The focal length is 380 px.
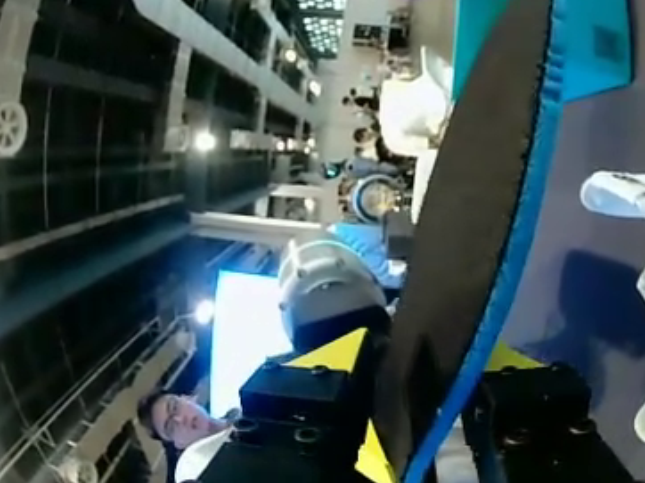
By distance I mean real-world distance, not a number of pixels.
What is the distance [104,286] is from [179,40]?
14.145 ft

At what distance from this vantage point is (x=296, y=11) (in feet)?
23.342

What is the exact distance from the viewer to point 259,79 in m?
7.698

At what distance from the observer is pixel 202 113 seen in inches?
272.85

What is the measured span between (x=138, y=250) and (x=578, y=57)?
667.4 centimetres

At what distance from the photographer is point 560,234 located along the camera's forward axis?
1.556 ft

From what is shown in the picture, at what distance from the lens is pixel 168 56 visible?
5.673m

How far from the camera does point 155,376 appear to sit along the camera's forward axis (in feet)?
20.241

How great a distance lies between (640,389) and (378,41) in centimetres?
743.4

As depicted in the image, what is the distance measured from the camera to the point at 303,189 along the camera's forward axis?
7761 millimetres

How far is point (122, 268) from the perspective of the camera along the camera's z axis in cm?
559.8

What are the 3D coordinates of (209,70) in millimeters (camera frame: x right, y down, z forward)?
(-2451, -3285, 6798)

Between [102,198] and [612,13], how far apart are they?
6.117 metres

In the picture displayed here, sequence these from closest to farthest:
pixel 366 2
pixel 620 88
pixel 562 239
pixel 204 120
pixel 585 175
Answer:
pixel 620 88 < pixel 585 175 < pixel 562 239 < pixel 366 2 < pixel 204 120

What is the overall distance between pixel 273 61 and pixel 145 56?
10.720 ft

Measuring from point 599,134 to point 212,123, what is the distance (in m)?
7.758

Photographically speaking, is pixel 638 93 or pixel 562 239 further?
pixel 562 239

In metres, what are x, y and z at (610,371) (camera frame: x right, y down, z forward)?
(0.321, 0.170, 0.327)

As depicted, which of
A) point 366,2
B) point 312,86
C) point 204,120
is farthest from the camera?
point 312,86

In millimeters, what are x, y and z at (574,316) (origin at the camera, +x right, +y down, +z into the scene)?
(334, 114, 421)

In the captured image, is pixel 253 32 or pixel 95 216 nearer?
pixel 95 216

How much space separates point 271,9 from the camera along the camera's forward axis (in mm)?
7241
